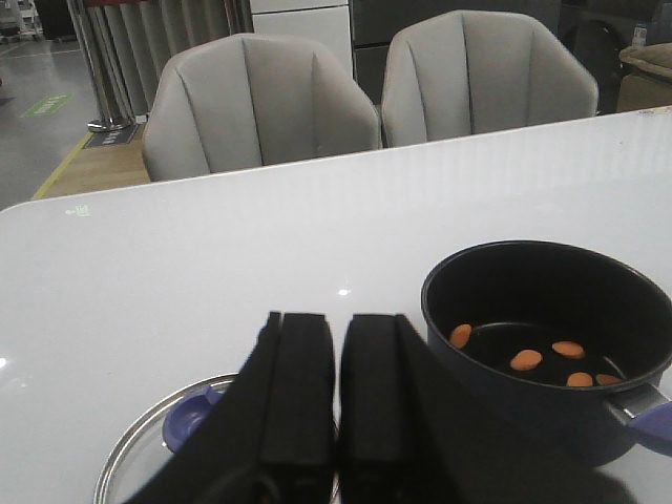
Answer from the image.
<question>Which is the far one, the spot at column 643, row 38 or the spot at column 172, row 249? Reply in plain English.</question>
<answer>My answer is the spot at column 643, row 38.</answer>
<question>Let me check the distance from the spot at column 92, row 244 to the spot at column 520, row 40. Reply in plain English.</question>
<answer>That's roughly 98.7 cm.</answer>
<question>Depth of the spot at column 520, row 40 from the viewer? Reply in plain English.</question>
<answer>It's 117.1 cm away.</answer>
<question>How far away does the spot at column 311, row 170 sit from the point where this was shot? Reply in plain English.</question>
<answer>Maybe 85.4 cm.</answer>
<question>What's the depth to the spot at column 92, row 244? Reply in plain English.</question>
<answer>69.2 cm or so.</answer>
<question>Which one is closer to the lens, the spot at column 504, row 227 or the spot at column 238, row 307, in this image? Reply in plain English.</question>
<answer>It looks like the spot at column 238, row 307 is nearer.</answer>
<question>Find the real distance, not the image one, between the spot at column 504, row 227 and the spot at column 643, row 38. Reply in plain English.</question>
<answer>Roughly 158.6 cm.</answer>
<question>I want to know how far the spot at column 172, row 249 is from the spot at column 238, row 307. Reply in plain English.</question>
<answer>Roughly 17.0 cm.</answer>
